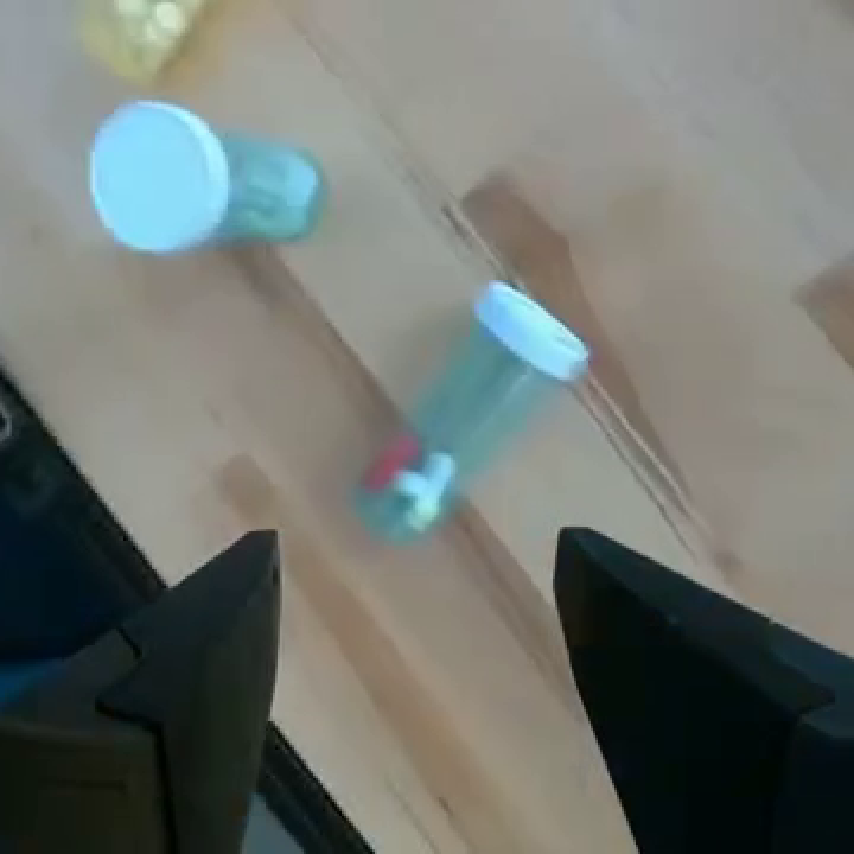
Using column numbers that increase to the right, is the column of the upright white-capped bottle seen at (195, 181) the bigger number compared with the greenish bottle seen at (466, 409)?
no
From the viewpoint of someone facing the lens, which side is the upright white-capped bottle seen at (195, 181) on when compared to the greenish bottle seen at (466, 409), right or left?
right
